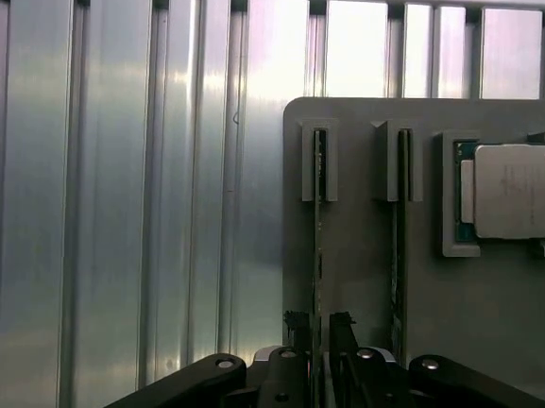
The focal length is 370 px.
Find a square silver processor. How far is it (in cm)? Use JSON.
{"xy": [515, 174], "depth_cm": 16.7}
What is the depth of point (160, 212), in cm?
18.7
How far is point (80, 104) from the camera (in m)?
0.187
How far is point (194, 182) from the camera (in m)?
0.187
